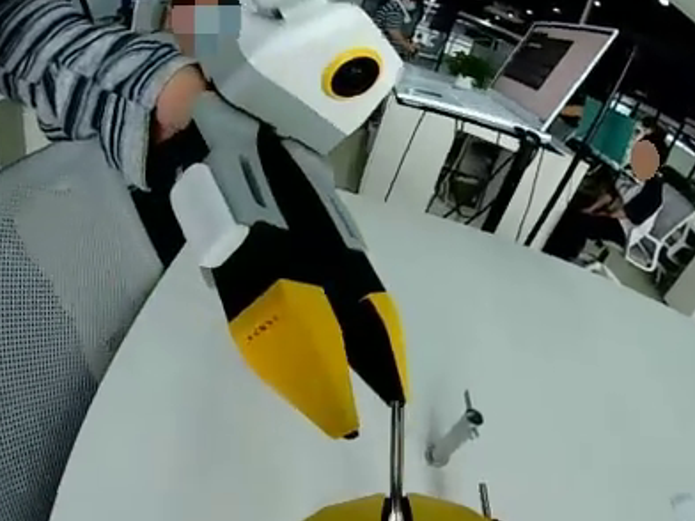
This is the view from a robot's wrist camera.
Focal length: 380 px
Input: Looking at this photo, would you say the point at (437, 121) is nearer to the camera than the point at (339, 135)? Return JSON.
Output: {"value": false}
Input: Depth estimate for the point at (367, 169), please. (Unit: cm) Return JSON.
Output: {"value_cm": 213}
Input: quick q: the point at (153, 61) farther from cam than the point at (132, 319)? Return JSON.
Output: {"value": false}
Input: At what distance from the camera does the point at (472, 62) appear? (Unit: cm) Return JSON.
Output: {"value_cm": 314}
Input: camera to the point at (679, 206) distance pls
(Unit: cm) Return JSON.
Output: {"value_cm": 168}
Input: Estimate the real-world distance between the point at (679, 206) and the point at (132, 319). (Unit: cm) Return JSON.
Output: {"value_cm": 271}
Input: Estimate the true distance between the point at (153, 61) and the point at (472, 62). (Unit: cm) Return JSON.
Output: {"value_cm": 373}
